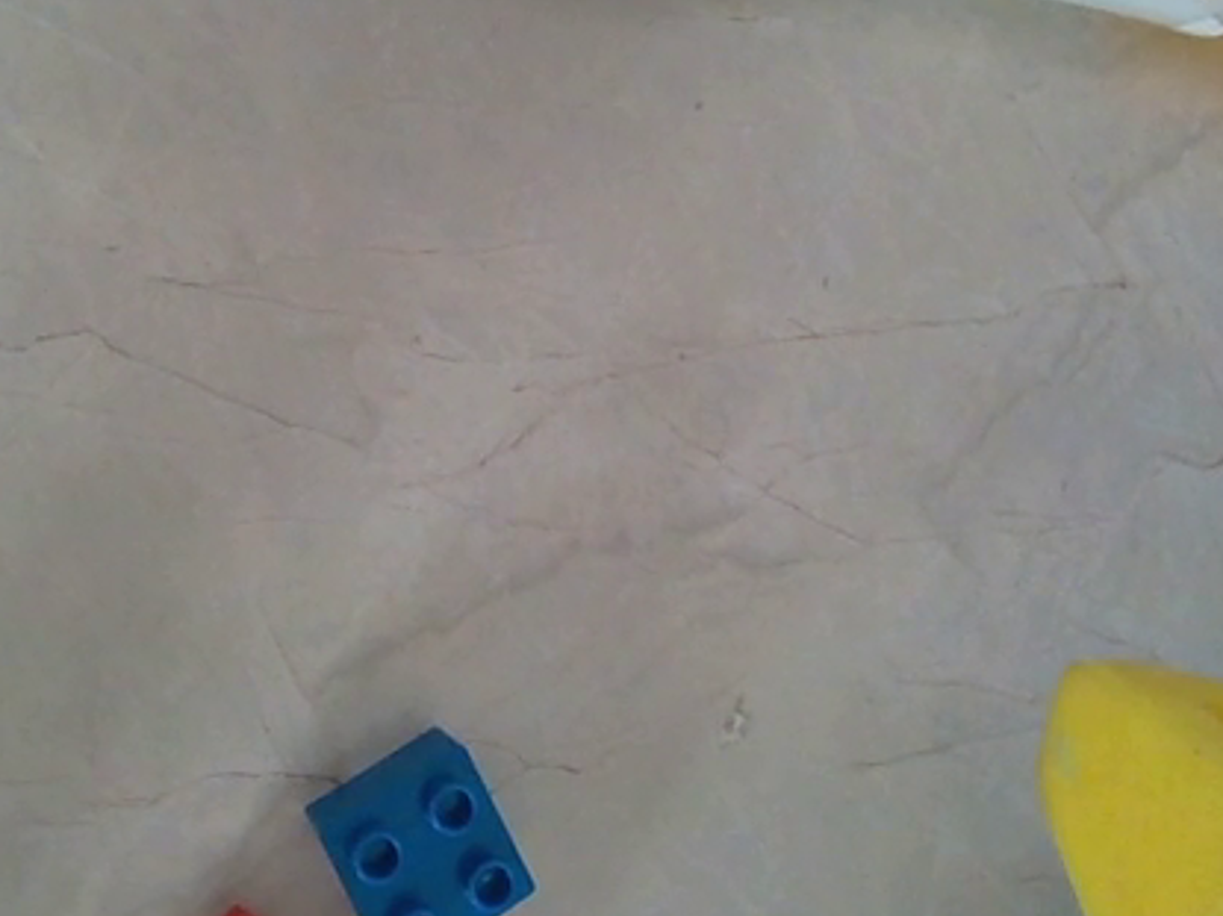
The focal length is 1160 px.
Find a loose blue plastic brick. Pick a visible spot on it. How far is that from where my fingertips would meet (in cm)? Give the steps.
Where the fingertips would meet: at (461, 730), depth ~ 9.3 cm
Loose blue plastic brick: at (416, 852), depth ~ 21.3 cm
Forward = object depth - fingertip depth = 21.3 - 9.3 = 12.0 cm
Right of the fingertips ~ -0.7 cm
Down from the fingertips ~ 6.8 cm
Total distance = sqrt(forward**2 + right**2 + down**2) = sqrt(12.0**2 + (-0.7)**2 + 6.8**2) = 13.8 cm
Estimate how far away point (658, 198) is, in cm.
27.2
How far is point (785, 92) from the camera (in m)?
0.287
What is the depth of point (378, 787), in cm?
21.9
